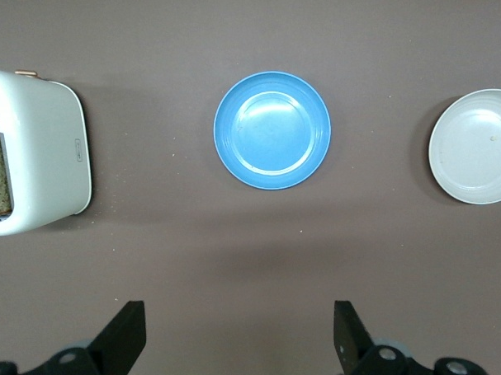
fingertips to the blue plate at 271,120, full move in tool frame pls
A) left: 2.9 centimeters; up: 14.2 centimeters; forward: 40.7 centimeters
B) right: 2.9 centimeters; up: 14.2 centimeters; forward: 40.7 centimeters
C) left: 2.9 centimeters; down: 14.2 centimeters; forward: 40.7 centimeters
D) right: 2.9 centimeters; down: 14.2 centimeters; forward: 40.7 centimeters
B)

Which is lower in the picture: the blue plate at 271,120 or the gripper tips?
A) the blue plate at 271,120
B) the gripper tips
B)

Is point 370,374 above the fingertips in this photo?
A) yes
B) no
B)

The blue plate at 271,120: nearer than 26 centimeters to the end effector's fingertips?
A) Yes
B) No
B)

